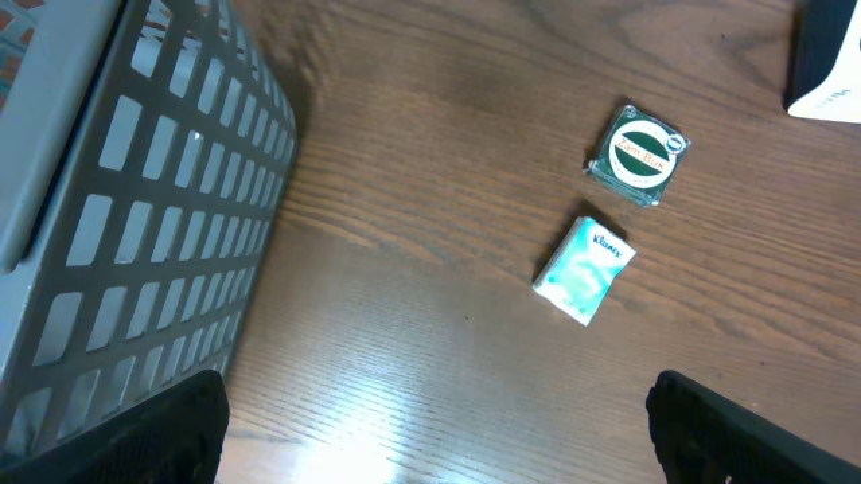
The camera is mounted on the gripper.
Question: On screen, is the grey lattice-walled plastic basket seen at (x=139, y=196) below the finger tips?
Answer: no

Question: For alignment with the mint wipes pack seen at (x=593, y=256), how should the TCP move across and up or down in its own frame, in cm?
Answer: 12.7cm right, then 9.1cm down

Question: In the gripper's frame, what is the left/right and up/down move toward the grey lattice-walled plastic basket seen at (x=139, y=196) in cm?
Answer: 12.0cm left, then 1.1cm up

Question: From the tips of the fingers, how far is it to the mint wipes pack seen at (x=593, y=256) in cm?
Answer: 28.5cm

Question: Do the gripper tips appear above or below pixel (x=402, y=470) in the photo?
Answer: above

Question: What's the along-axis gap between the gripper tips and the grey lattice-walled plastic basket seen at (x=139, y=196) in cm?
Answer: 9.6cm

